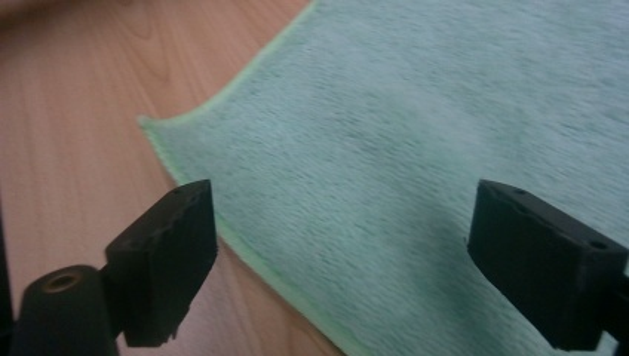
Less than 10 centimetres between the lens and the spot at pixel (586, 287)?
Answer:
Yes
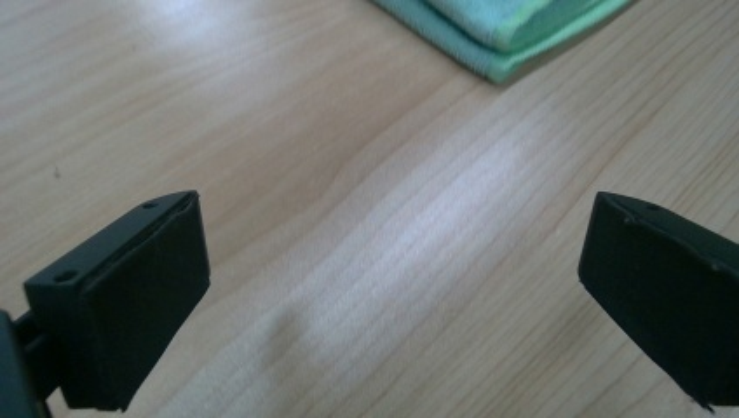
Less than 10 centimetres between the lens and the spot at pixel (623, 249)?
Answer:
Yes
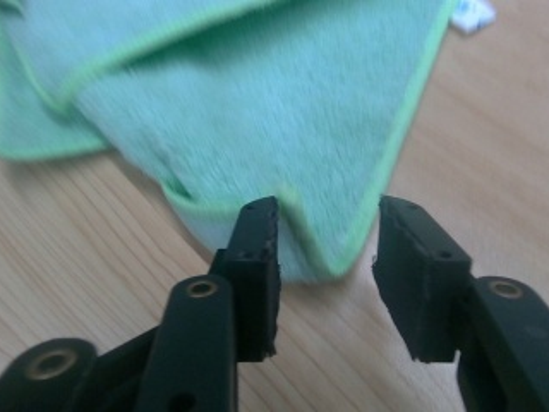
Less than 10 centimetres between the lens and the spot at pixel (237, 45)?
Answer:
No
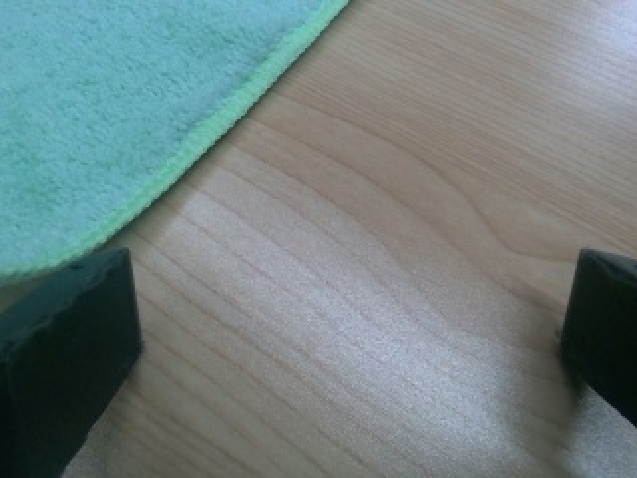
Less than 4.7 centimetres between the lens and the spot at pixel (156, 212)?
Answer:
No
